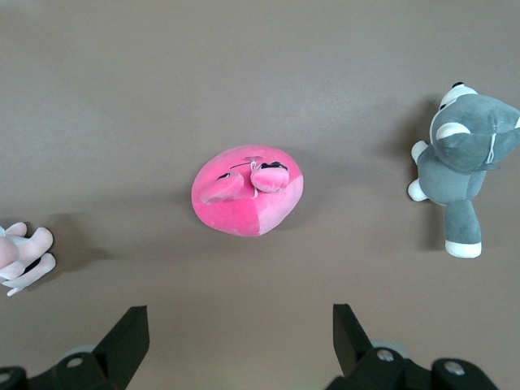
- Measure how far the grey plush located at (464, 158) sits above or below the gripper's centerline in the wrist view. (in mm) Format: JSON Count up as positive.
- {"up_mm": 80}
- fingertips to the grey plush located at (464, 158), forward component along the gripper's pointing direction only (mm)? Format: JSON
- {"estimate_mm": 300}
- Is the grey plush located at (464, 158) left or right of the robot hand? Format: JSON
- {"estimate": "right"}
